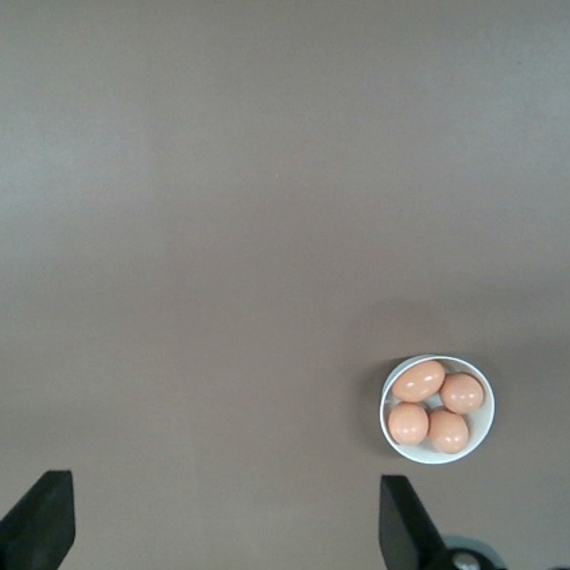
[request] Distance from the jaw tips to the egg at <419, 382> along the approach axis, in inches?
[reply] 14.5
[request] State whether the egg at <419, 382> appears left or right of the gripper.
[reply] right
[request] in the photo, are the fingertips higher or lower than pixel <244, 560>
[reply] higher
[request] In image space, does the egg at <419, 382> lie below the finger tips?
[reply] no
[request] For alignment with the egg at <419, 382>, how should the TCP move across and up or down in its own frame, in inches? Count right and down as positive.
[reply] [6.8, 2.9]
